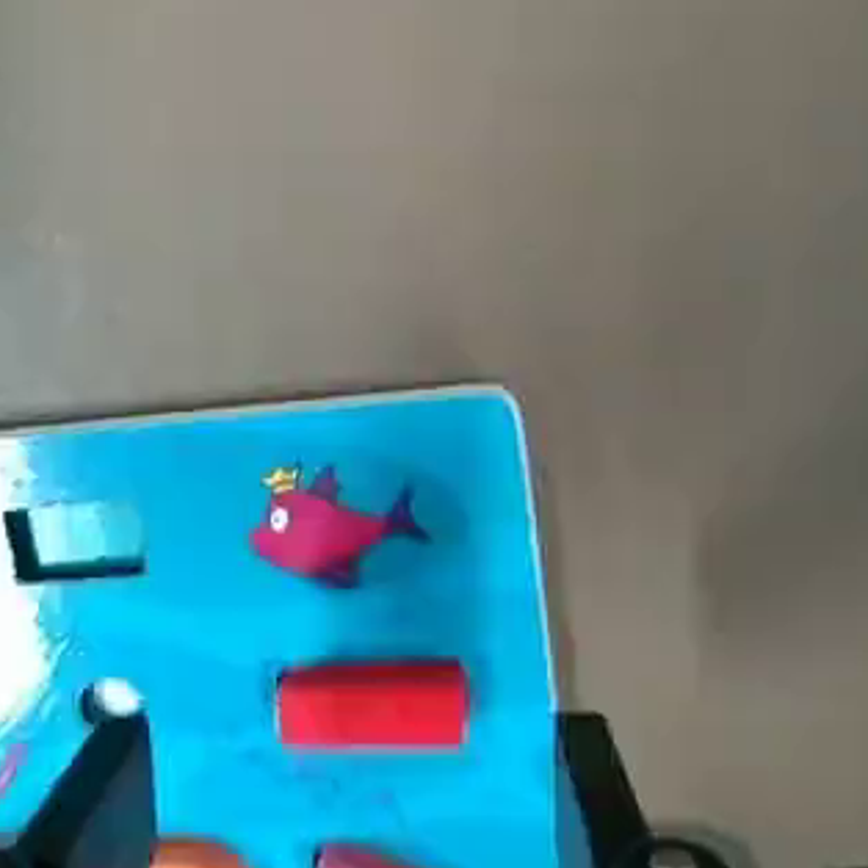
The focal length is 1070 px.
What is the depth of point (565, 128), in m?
0.165
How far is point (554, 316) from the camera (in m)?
0.172
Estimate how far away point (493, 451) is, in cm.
17.6
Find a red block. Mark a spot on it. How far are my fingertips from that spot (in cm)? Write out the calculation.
Where the fingertips would meet: at (359, 747), depth ≈ 15.6 cm
Red block: at (338, 706), depth ≈ 18.4 cm
Forward = object depth − fingertip depth = 18.4 − 15.6 = 2.8 cm
Right of the fingertips ≈ -0.5 cm
Down from the fingertips ≈ 0.3 cm
Straight-line distance = √(forward² + right² + down²) = √(2.8² + (-0.5)² + 0.3²) = 2.9 cm
